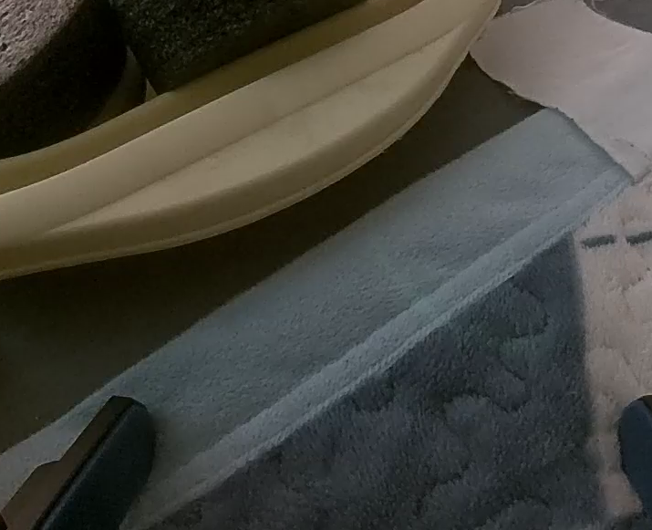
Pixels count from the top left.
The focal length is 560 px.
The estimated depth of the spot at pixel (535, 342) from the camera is 123 millimeters.
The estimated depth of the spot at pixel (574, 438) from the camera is 109 millimeters.
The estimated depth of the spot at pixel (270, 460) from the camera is 114 millimeters.
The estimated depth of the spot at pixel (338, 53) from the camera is 134 millimeters.
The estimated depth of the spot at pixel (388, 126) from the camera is 135 millimeters.
